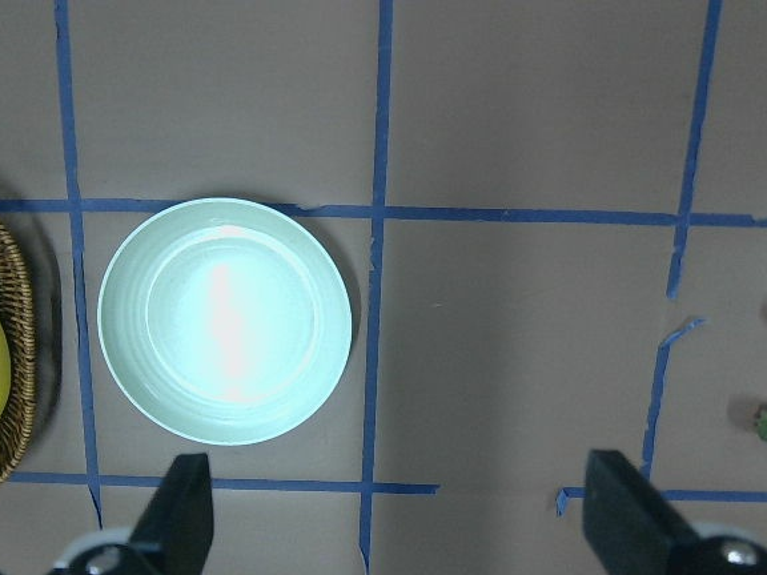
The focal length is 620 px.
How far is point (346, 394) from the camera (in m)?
0.520
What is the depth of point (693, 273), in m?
0.495
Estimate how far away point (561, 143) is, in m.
0.473
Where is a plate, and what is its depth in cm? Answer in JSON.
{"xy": [227, 322], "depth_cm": 50.1}
